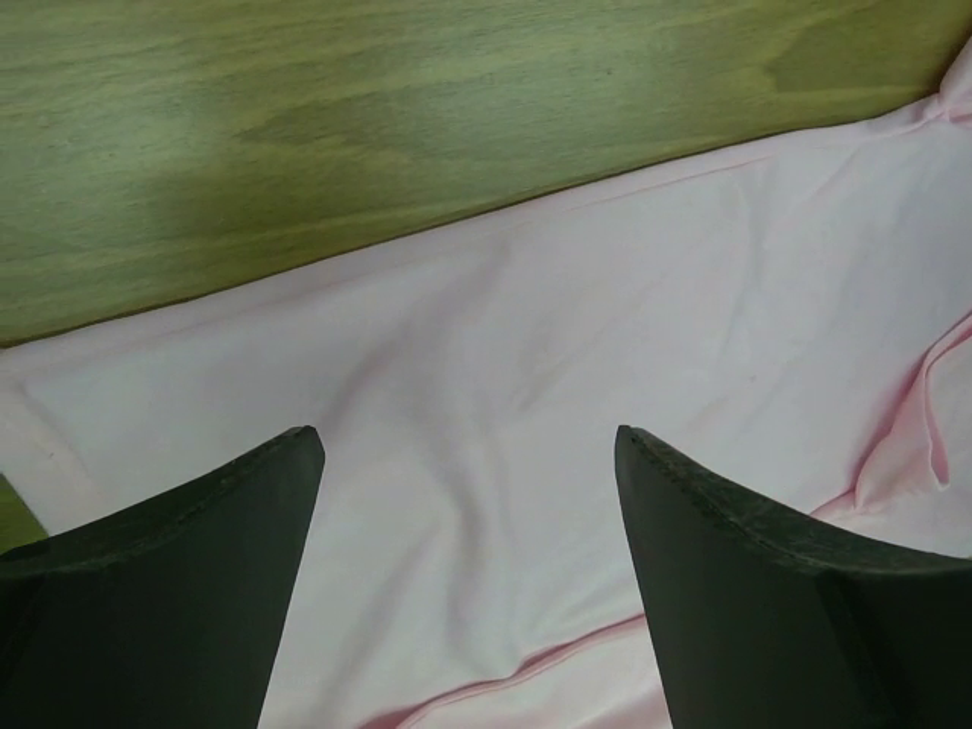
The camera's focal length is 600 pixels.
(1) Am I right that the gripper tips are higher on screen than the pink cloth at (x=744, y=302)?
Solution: nope
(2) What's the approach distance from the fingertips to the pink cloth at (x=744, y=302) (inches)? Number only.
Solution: 4.3
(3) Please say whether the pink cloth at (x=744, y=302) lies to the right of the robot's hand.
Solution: yep
